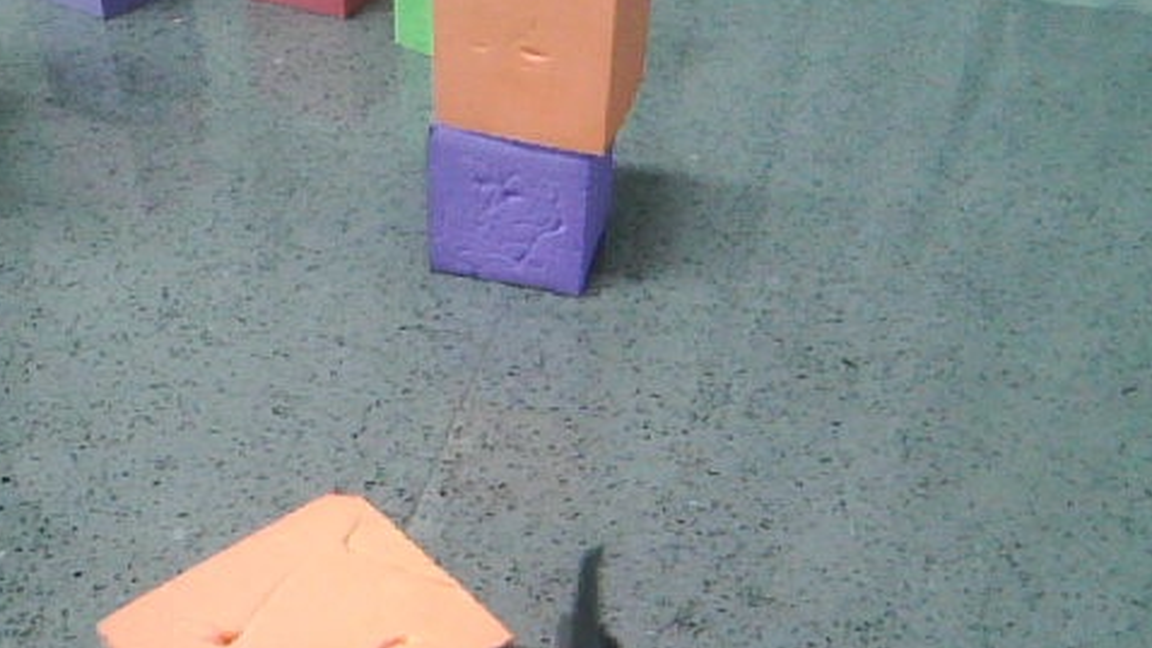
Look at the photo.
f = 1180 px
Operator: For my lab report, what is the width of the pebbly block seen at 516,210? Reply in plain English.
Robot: About 0.064 meters.
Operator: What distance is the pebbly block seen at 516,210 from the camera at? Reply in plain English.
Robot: Approximately 0.420 meters.
